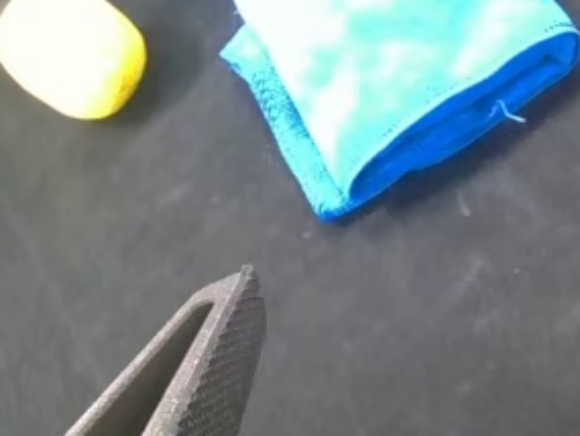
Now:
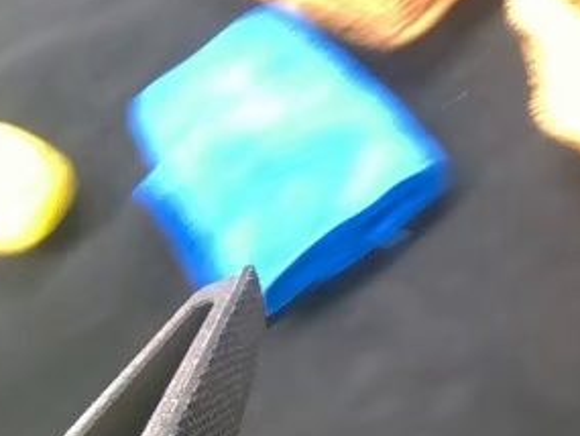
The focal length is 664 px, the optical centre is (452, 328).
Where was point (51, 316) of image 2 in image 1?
[127, 196]
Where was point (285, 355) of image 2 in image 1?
[377, 254]
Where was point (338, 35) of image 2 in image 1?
out of view
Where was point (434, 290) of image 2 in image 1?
[559, 186]
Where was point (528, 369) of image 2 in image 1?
out of view
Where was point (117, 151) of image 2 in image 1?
[201, 15]
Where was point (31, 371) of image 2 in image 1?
[105, 254]
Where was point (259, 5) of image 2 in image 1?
out of view
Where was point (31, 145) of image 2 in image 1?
[109, 2]
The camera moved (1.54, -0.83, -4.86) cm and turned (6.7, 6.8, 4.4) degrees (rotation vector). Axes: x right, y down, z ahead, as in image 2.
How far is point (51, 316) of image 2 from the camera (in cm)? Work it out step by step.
In image 1: (127, 196)
Lens distortion: small
With the camera's turn undone = (127, 196) rotated by (-6.7, -6.8, -4.4) degrees = (22, 299)
Parallax in x = 22 - 51 = -29 px
Pixels from centre = 22 - 452 = -430 px
Depth = (focal length * move right - pixels from centre * move ahead) / parallax = (664 * 1.54 - (-430) * (-4.86)) / (-29) = (1022.56 - 2089.8) / (-29) = -1067.24 / (-29) = 36.8 cm
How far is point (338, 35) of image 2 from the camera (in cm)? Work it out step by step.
In image 1: out of view, so can't triangulate
Depth ~ 39.5 cm
